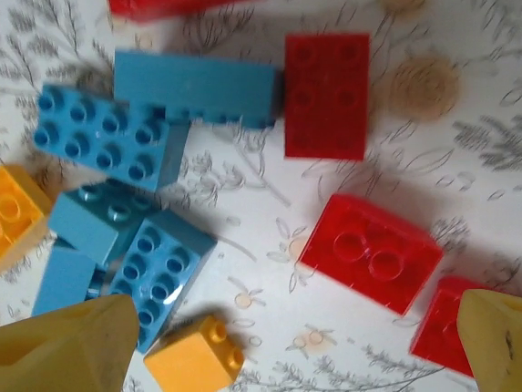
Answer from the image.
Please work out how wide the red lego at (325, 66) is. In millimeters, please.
31 mm.
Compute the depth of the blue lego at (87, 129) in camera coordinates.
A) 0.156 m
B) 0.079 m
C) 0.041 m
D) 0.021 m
A
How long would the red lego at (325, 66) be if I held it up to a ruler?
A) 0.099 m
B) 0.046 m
B
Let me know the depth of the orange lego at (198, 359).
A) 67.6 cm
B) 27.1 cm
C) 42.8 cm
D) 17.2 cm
D
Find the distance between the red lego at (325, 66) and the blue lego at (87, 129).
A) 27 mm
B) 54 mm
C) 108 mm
C
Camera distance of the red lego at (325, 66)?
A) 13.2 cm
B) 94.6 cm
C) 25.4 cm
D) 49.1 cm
A
